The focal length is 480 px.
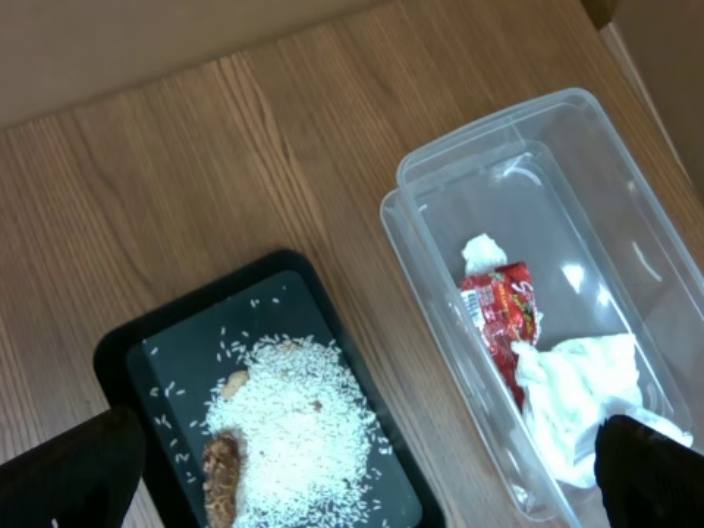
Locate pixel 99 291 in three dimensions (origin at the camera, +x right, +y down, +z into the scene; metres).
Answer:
(-0.218, 0.024, 0.420)

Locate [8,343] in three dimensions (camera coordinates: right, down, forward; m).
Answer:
(-0.285, 0.067, 0.405)

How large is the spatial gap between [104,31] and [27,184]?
15.4cm

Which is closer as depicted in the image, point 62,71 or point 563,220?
point 62,71

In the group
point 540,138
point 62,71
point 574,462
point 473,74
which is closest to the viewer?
point 574,462

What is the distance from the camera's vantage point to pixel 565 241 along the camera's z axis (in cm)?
46.5

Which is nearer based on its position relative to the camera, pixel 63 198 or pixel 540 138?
pixel 63 198

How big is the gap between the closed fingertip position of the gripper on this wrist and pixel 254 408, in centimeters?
33.5

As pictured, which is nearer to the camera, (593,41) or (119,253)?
(119,253)

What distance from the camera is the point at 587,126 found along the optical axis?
406 mm

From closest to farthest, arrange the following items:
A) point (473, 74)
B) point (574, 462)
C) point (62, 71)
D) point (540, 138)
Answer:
point (574, 462)
point (62, 71)
point (540, 138)
point (473, 74)

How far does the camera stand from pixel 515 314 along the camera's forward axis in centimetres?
39.3

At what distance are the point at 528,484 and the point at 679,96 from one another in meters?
0.44

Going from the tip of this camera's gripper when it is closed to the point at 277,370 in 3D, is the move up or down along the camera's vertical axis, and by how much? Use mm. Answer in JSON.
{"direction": "down", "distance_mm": 58}

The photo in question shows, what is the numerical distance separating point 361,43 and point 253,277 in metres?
0.27

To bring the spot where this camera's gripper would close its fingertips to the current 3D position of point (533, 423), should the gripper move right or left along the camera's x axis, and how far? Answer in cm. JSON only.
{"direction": "right", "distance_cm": 14.2}

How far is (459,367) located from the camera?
16.95 inches

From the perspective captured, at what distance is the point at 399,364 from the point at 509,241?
0.531 feet

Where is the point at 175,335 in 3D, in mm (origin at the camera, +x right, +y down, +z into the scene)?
(-151, 61, 414)

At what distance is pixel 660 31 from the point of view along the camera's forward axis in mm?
496

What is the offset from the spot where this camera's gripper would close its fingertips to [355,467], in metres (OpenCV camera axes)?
(0.000, 0.139, 0.309)

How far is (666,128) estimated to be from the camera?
1.728ft

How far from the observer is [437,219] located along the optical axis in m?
0.46

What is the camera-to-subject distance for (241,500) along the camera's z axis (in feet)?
1.28

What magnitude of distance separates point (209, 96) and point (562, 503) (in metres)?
0.46

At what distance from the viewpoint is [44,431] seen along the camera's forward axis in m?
0.39

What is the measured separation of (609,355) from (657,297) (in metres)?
0.07
